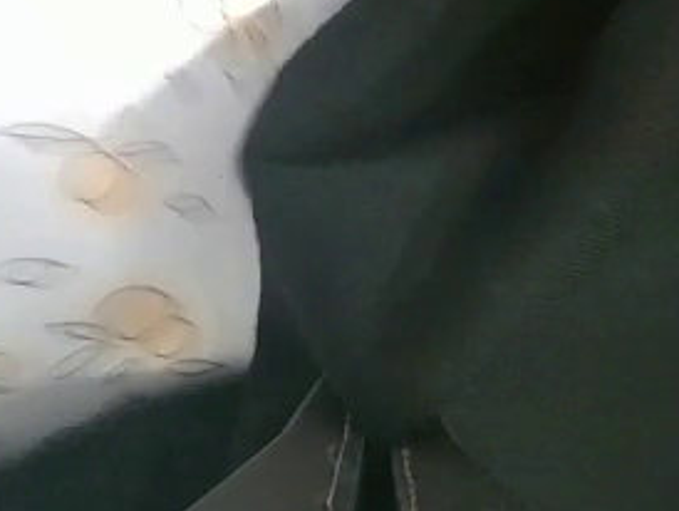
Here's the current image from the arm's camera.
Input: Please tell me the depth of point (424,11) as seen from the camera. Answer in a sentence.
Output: It's about 15.1 cm away.
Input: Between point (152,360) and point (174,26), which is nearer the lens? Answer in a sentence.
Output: That would be point (174,26).
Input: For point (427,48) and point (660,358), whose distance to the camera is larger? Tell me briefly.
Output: Point (660,358), I'd say.
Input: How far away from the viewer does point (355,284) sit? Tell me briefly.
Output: Looks like 14.9 cm.
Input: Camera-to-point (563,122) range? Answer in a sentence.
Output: That's 16.9 cm.
